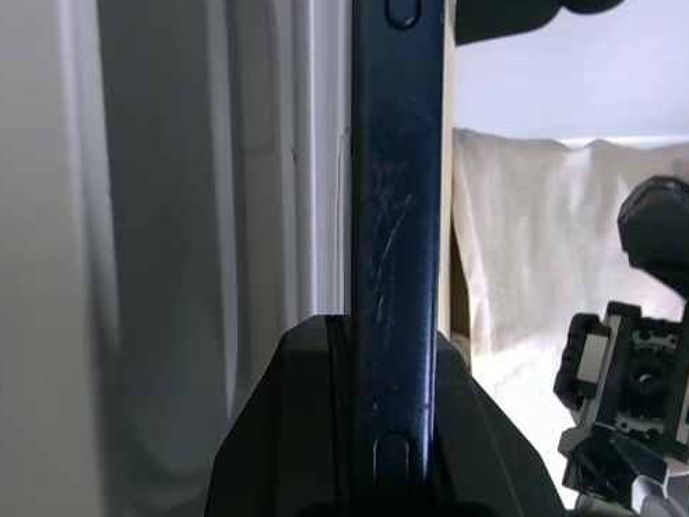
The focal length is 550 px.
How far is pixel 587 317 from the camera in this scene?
23.7 centimetres

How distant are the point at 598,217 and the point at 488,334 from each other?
17.3 cm

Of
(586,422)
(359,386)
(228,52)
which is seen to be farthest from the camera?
(586,422)

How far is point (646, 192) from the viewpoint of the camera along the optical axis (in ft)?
0.638

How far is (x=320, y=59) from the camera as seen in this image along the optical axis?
0.420 ft

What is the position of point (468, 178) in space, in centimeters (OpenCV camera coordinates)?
(13.1, -8.4, 59.9)

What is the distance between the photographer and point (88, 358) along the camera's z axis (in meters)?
0.073

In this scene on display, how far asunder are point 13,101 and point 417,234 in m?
0.056

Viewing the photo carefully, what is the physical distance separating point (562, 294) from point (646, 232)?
15.37 inches

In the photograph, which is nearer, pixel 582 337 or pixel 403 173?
pixel 403 173

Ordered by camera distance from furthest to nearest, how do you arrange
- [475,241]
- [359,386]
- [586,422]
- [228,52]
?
[475,241]
[586,422]
[228,52]
[359,386]

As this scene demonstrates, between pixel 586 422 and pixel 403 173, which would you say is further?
pixel 586 422

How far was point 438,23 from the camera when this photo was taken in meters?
0.062

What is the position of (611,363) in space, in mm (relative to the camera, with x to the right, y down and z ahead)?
(101, 41, 214)

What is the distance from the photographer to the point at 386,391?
0.194 ft

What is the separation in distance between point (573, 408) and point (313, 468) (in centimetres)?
18.7

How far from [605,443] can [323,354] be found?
0.170 m

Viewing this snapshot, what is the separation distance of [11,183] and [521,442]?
0.249 ft

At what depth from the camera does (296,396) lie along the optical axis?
69 millimetres

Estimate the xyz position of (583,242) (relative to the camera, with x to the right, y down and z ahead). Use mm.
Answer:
(248, -16, 591)

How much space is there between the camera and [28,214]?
0.236ft

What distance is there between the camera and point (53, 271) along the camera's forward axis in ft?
0.236

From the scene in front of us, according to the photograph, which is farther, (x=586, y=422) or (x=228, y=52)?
(x=586, y=422)
